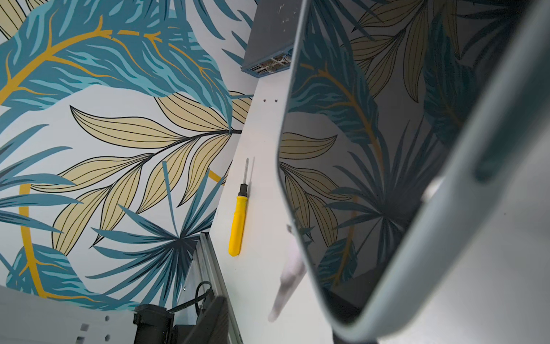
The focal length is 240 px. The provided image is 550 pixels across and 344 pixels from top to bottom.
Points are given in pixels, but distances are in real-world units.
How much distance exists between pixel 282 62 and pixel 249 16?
274mm

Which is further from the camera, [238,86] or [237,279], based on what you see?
[238,86]

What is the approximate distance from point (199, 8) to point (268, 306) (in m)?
0.59

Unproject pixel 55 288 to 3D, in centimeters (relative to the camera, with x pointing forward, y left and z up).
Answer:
(55.3, 49.1, -24.2)

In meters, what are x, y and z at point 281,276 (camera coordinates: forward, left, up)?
(0.284, -0.007, -0.113)

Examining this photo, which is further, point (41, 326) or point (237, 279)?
point (237, 279)

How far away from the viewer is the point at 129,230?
0.59m

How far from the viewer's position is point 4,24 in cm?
43.9

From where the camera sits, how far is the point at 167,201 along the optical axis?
24.05 inches

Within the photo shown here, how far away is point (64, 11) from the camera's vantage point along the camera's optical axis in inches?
18.41

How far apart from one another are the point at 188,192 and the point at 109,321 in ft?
1.26

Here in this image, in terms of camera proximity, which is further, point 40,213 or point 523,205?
point 40,213

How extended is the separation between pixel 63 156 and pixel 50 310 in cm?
40.3

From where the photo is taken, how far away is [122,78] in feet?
1.73

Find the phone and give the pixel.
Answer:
[369,144]

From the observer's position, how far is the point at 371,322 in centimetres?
3.8

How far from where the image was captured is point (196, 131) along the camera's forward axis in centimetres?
60.5

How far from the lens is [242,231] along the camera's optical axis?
16.17 inches
